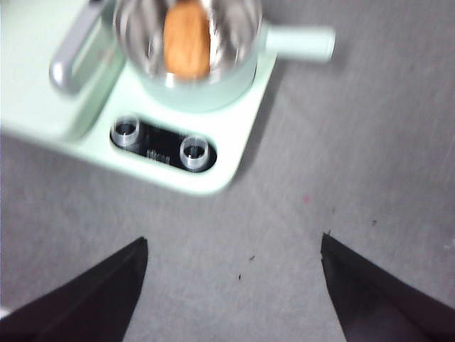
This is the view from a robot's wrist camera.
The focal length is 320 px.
The TCP, moving up or down in the tool frame to center on the orange-brown potato, needs to go 3 inches up.
The approach-axis offset between the TCP and the orange-brown potato is 10 inches.
With the gripper as reference, the orange-brown potato sits to the left.
